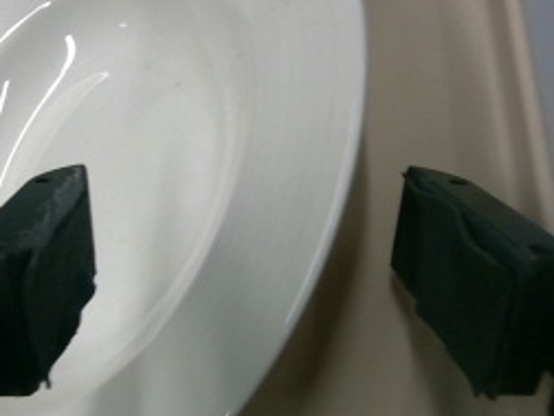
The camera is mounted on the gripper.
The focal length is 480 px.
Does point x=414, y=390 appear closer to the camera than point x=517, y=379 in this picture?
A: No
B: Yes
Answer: A
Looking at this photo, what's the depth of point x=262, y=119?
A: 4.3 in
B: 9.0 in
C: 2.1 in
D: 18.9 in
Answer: A
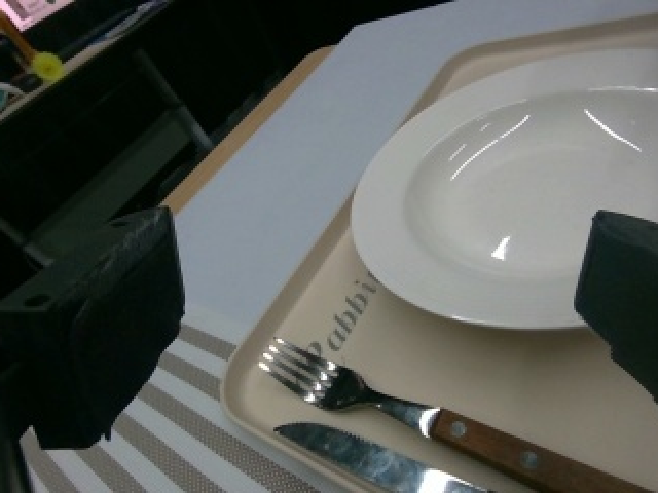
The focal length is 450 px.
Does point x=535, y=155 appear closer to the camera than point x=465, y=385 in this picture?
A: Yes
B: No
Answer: B
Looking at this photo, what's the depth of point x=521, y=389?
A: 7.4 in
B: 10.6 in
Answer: A
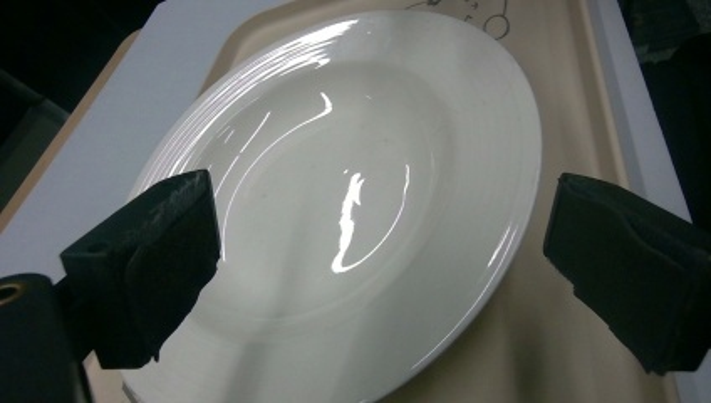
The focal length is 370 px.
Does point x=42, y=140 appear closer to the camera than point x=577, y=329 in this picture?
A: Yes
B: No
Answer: B
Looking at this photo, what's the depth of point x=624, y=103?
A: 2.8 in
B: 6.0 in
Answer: B
